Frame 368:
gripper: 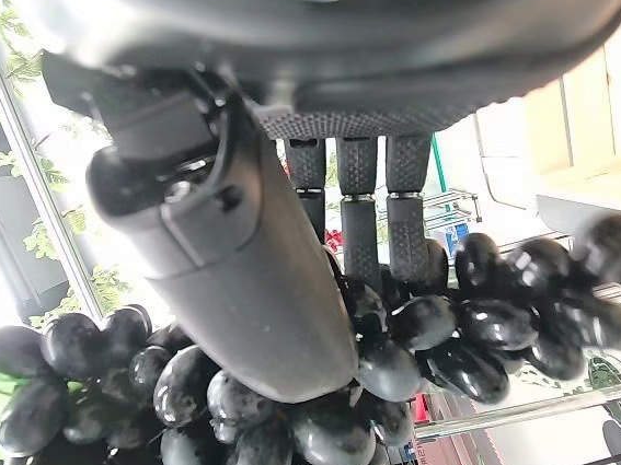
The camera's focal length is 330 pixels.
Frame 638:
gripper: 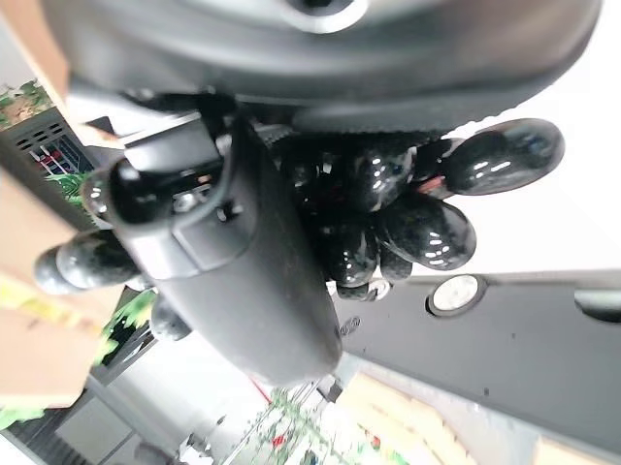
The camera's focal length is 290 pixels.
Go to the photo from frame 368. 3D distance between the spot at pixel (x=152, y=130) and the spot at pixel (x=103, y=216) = 1.5 centimeters
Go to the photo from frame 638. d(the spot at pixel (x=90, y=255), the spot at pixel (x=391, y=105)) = 9.0 centimeters
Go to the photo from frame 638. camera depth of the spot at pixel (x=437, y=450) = 76.0 centimeters
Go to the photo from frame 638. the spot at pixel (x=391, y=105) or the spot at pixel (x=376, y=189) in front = the spot at pixel (x=391, y=105)
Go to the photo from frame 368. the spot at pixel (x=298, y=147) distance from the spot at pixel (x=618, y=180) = 49.5 centimeters
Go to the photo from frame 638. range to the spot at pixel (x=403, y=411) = 81.7 centimeters
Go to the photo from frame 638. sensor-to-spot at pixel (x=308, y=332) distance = 8.1 centimeters
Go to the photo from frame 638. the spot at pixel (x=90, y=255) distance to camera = 8.6 centimeters
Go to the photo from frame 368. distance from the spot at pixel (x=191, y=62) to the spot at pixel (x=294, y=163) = 9.1 centimeters
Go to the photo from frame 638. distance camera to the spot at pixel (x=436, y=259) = 8.6 centimeters
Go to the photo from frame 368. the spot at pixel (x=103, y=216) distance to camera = 5.1 centimeters
